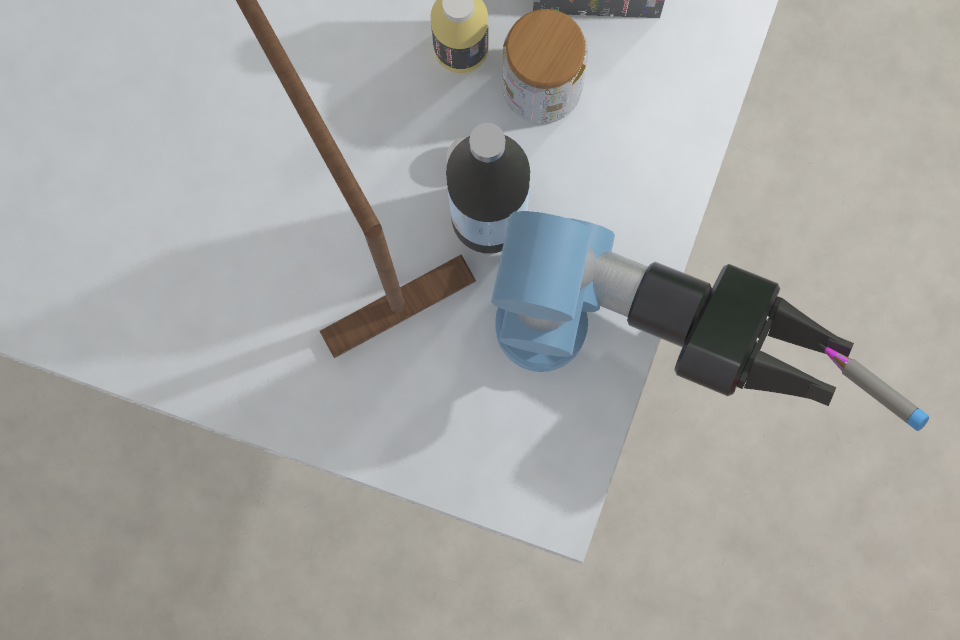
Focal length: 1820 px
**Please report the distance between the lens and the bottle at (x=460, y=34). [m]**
1.74

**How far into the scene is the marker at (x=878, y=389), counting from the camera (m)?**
1.68

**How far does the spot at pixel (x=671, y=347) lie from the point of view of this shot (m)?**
2.49

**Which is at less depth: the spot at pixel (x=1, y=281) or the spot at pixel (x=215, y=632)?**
spot at pixel (x=1, y=281)

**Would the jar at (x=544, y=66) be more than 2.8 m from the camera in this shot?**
nope

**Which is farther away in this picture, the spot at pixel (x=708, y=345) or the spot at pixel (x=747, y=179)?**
spot at pixel (x=747, y=179)

